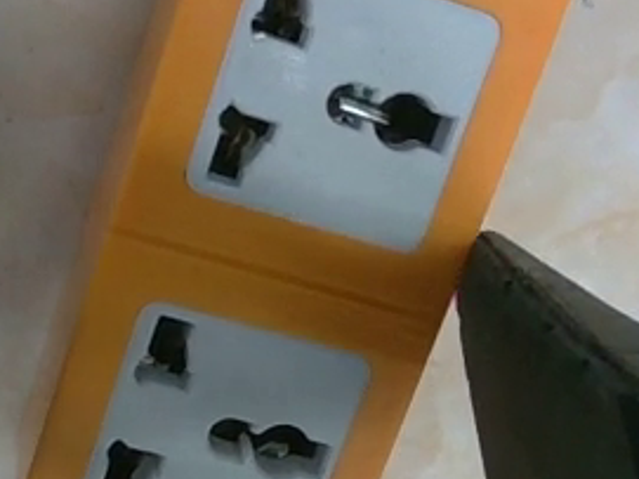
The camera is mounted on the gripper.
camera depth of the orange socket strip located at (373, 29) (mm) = 128
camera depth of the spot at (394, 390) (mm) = 146
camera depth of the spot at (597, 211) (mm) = 179
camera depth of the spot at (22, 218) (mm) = 160
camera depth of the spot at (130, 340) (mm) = 136
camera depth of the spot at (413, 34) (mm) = 130
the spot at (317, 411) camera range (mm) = 145
